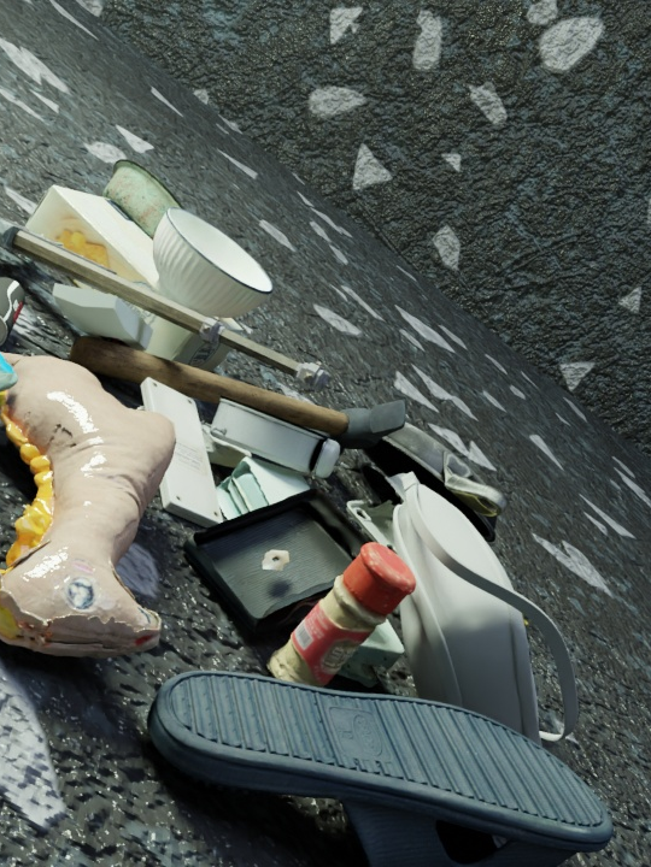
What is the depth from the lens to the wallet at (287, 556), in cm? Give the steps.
Opposite edges: (227, 610), (343, 512)
Actual span parallel to the image plane ≈ 10.5 cm
Apparent span = √((343 - 227)² + (610 - 512)²) = 152 px
Focal length ≈ 1110 px
Depth = focal length × actual span / apparent span = 1110 × 10.5 / 152 = 76.7 cm
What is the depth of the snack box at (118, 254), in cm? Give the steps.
Opposite edges: (36, 208), (176, 351)
Actual span parallel to the image plane ≈ 19.3 cm
Apparent span = √((176 - 36)² + (351 - 208)²) = 200 px
Depth = focal length × actual span / apparent span = 1110 × 19.3 / 200 = 107.1 cm
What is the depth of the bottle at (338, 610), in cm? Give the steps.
Opposite edges: (397, 555), (293, 682)
Actual span parallel to the image plane ≈ 10.4 cm
Apparent span = √((397 - 293)² + (682 - 555)²) = 164 px
Depth = focal length × actual span / apparent span = 1110 × 10.4 / 164 = 70.4 cm
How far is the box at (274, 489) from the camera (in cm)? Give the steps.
Opposite edges: (237, 463), (393, 662)
Actual span parallel to the image plane ≈ 18.9 cm
Apparent span = √((393 - 237)² + (662 - 463)²) = 253 px
Depth = focal length × actual span / apparent span = 1110 × 18.9 / 253 = 82.9 cm
